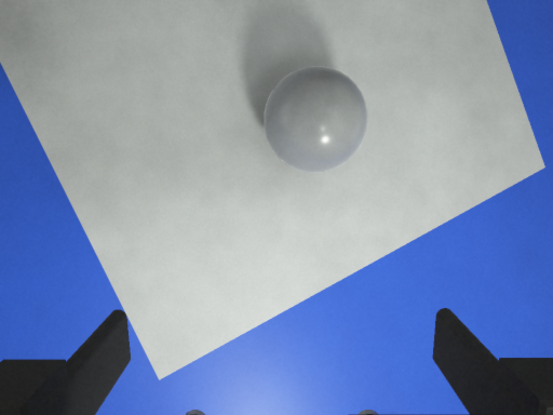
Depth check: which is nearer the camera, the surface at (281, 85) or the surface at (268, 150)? The surface at (281, 85)
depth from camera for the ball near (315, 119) 21.2 centimeters
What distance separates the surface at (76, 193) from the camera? 23.7 centimeters
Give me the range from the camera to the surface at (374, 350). 29.3 centimeters
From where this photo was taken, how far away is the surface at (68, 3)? 23.7 centimeters
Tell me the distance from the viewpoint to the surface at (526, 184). 33.4 centimeters
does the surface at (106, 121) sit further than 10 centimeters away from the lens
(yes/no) Yes
